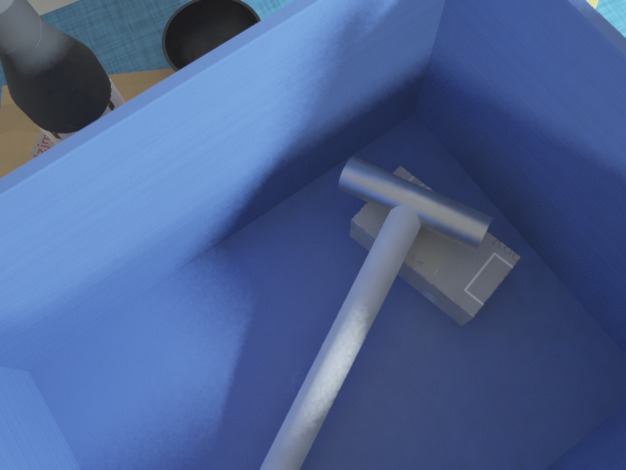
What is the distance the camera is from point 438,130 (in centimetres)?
49.4

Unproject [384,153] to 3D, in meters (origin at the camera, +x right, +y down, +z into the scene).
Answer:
(0.062, -0.071, 0.504)

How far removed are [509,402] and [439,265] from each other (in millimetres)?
118

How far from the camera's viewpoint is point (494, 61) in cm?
37.0

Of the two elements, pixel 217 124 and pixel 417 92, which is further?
pixel 417 92

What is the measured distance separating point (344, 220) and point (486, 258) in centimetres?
12.0

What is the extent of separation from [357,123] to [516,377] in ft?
0.76

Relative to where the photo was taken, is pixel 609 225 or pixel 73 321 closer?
pixel 609 225

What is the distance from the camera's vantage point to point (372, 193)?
0.42 meters

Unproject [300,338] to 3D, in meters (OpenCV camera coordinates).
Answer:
(-0.010, 0.082, 0.457)

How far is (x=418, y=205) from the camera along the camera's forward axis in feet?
1.34

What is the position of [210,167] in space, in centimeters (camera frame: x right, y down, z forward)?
(-6.5, -4.3, 36.6)

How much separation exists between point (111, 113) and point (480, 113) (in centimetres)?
26.3

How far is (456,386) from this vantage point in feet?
1.45

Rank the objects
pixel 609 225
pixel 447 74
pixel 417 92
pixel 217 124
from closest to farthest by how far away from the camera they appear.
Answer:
pixel 217 124, pixel 609 225, pixel 447 74, pixel 417 92

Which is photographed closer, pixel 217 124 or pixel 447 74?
pixel 217 124

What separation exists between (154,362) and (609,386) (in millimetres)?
350

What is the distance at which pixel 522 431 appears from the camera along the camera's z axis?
0.43m

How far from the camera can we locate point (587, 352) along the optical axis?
0.45 metres

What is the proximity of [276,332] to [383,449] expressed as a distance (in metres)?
0.12

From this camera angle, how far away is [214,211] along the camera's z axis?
42.4cm

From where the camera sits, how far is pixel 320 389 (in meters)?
0.40

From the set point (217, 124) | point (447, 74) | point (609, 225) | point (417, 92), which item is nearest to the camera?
point (217, 124)
